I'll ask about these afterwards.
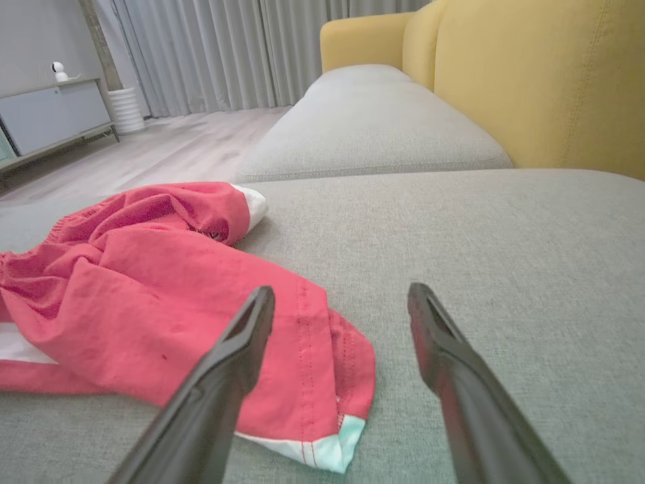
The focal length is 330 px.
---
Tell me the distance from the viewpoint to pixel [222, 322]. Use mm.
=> ~194 millimetres
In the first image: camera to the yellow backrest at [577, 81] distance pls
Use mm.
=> ~487 millimetres
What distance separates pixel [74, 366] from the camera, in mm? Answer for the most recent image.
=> ~180 millimetres
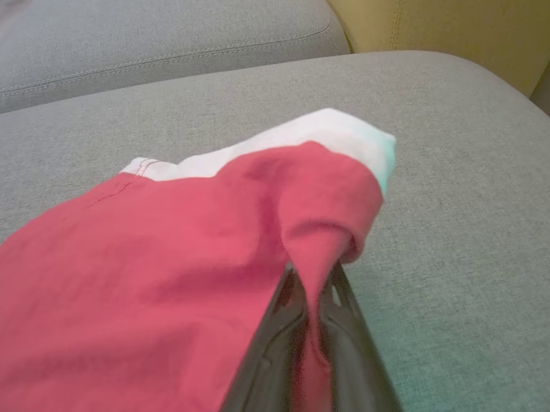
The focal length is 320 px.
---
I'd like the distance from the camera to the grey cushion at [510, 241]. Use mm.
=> ~174 millimetres
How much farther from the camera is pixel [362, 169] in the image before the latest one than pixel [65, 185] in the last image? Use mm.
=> 380 millimetres
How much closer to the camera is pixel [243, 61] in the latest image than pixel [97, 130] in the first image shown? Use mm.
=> 2184 millimetres
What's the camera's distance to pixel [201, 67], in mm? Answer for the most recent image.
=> ~473 millimetres
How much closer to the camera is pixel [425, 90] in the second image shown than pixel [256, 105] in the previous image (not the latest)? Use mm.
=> 3433 millimetres
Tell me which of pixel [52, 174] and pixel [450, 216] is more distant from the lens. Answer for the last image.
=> pixel [52, 174]
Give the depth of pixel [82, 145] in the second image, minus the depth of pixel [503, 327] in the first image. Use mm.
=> 77 millimetres
